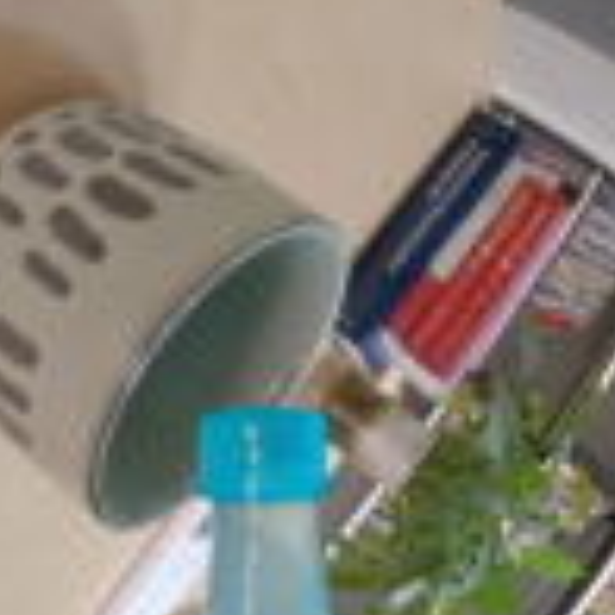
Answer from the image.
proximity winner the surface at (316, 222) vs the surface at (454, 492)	surface at (316, 222)
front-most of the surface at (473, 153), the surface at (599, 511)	surface at (473, 153)
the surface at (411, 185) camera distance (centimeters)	45
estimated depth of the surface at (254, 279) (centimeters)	18
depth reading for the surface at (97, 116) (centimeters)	14
